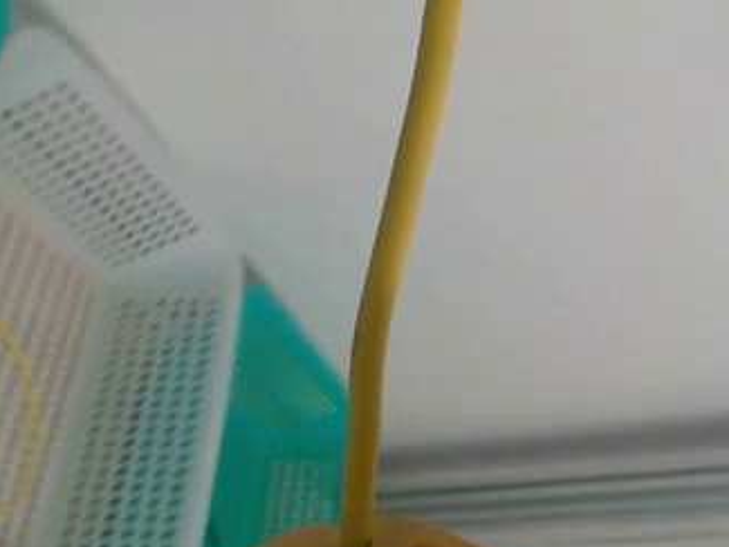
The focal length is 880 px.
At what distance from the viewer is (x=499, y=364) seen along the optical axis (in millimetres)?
927

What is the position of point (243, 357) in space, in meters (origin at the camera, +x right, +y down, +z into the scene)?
(-0.107, 0.074, 0.773)

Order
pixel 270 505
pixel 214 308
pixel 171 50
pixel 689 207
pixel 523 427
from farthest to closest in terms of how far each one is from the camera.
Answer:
pixel 523 427 > pixel 270 505 > pixel 689 207 > pixel 214 308 > pixel 171 50

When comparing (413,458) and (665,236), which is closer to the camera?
(665,236)

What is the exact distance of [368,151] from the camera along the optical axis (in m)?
0.685

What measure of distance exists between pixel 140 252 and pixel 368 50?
23.2 centimetres

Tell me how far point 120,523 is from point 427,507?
1.821ft

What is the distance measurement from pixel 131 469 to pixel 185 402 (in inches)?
2.29

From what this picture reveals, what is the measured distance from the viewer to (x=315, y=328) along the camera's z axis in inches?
35.19

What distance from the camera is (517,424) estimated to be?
1.038 metres

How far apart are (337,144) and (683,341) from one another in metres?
0.413

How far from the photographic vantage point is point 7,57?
0.480m

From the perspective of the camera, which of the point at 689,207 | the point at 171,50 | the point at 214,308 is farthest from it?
the point at 689,207

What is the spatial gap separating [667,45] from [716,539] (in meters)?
0.574

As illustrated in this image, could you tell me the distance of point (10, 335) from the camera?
568 mm

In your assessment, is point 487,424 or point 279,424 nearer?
point 279,424

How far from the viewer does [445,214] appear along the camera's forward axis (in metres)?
0.735

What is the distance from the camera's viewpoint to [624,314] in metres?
0.833

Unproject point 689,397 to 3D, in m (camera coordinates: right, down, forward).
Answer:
(0.350, 0.134, 0.952)

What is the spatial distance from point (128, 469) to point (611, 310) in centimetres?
46.6

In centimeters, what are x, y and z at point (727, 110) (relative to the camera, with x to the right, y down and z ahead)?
(25.8, -11.6, 62.1)

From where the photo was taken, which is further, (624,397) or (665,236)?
(624,397)

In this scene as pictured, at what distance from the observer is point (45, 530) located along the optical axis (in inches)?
22.64
